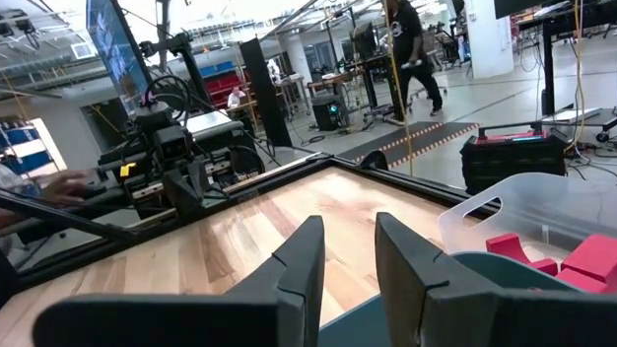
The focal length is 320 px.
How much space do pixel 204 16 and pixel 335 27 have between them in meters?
2.028

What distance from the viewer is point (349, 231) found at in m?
0.501

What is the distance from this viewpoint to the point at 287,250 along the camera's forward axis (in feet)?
0.255

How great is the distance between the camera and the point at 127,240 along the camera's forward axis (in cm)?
69.6

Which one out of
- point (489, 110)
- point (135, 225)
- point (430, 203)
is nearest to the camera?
point (430, 203)

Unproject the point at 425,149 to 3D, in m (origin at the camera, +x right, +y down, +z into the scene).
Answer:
(1.244, -0.256, 3.398)

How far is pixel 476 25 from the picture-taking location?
4603 millimetres

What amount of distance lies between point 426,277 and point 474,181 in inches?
93.33

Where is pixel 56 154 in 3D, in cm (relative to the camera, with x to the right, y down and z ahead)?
(-338.1, -25.7, 427.2)

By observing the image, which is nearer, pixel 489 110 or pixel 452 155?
pixel 452 155

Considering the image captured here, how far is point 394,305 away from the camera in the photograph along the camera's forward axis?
0.272 feet

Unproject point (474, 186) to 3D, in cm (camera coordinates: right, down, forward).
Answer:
(113.8, 9.2, 217.5)

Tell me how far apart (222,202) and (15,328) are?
40.4 cm

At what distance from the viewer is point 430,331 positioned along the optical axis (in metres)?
0.063

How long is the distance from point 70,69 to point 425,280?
18.479ft

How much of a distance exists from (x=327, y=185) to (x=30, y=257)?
0.731 metres

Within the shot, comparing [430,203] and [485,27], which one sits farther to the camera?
[485,27]

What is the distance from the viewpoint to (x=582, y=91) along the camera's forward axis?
3081 mm

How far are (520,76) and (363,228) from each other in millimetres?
5172

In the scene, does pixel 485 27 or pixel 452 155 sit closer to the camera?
pixel 452 155

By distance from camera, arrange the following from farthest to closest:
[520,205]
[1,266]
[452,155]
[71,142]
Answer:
[71,142], [452,155], [1,266], [520,205]

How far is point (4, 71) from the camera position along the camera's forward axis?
4077 mm

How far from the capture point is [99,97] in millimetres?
4506
